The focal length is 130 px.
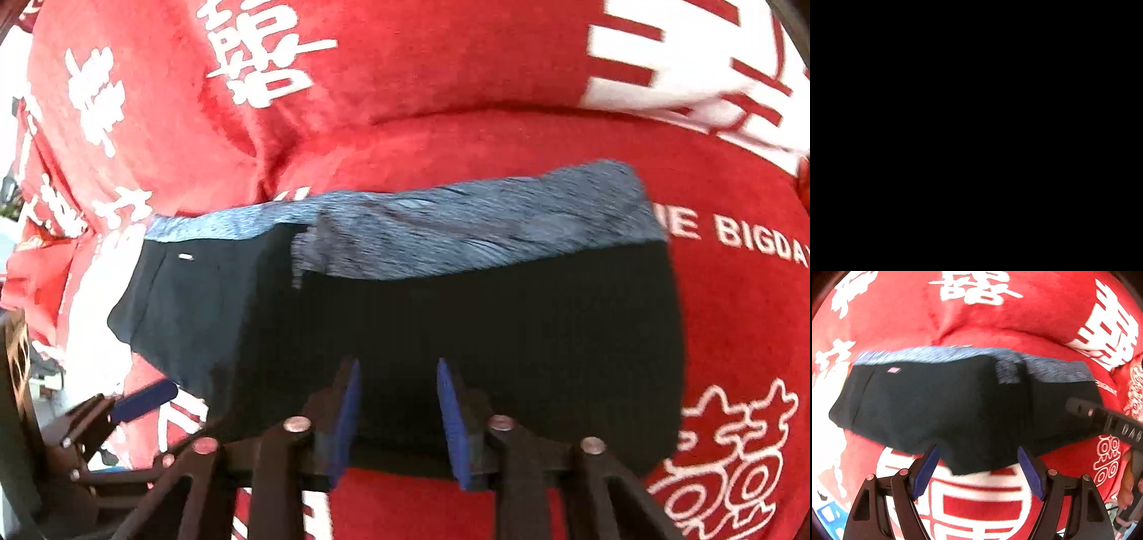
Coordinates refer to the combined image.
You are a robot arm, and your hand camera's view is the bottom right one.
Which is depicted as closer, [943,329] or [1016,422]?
[1016,422]

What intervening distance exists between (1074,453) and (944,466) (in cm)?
23.4

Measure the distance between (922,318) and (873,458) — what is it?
0.305 metres

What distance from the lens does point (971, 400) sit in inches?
7.15

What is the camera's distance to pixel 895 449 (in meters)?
0.164

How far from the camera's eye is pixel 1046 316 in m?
0.185

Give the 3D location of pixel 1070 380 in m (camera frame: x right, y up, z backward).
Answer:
(0.172, 0.058, -0.190)

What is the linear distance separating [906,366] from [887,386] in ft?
0.165

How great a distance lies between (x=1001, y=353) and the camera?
20.6 cm

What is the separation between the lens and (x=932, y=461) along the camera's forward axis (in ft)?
0.315

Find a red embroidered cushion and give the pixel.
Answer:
(1135, 387)

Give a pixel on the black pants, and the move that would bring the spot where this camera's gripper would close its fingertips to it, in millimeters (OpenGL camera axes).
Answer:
(956, 412), offset (-29, 35, -44)

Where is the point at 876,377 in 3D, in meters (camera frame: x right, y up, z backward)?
(-0.199, 0.068, -0.183)

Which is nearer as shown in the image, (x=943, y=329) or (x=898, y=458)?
(x=898, y=458)

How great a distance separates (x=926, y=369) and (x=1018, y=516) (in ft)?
0.974

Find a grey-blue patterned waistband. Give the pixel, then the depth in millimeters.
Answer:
[1050,368], 203 millimeters

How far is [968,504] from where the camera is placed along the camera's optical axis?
157 millimetres

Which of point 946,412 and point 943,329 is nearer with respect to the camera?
point 946,412

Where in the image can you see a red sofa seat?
[982, 505]

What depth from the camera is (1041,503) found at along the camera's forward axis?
157mm

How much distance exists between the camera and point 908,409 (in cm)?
18.1
